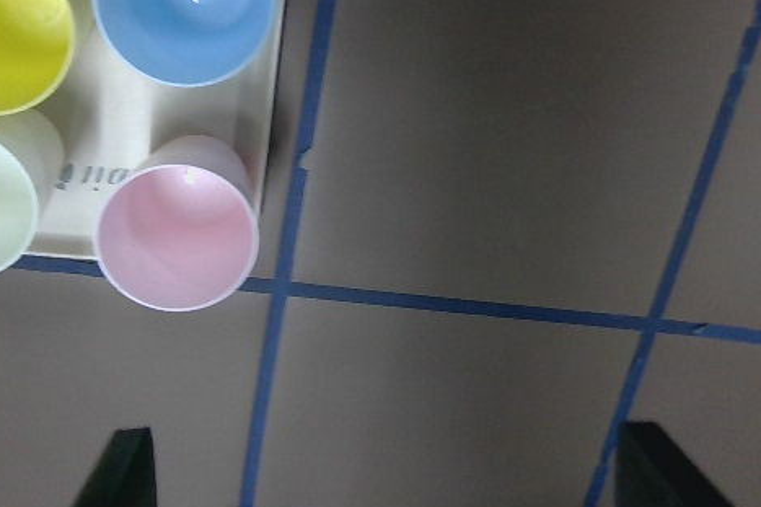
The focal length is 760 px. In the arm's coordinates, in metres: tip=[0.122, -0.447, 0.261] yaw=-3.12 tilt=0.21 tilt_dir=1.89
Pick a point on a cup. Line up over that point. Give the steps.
Cup: pixel (178, 235)
Going straight down, the gripper lands at: (316, 119)
Error right in the image ≈ -0.078 m
Error up in the image ≈ -0.054 m
Image right, in the arm's axes = (cos(yaw), sin(yaw)) = (cos(-3.12), sin(-3.12)) = (-1.000, -0.022)
Image up, in the arm's axes = (-sin(yaw), cos(yaw)) = (0.022, -1.000)
Move = error right × image right + error up × image up = -0.078 × (-1.000, -0.022) + (-0.054) × (0.022, -1.000) = (0.077, 0.056) m
Target = tip + move = (0.122, -0.447) + (0.077, 0.056) = (0.199, -0.391) m
Length of the move = √(0.077² + 0.056²) = 0.095 m
Lined up already (within 0.02 m)? 0.095 ≥ 0.02, so no
